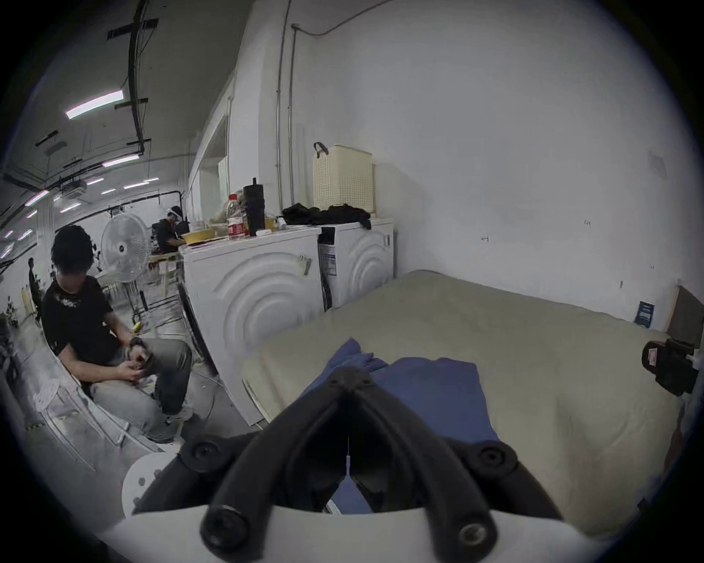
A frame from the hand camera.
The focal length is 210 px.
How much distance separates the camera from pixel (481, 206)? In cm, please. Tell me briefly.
Pixel (481, 206) is at a depth of 102.9 centimeters.
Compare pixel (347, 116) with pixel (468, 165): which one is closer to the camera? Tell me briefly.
Weighing pixel (347, 116) against pixel (468, 165) for camera distance, the nearer is pixel (468, 165).
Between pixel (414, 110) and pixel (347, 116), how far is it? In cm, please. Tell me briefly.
Measured in 3D, the distance from pixel (347, 116) to pixel (414, 110) is 63.7 centimeters.
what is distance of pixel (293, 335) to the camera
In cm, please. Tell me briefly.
Pixel (293, 335) sits 67.8 centimeters from the camera.
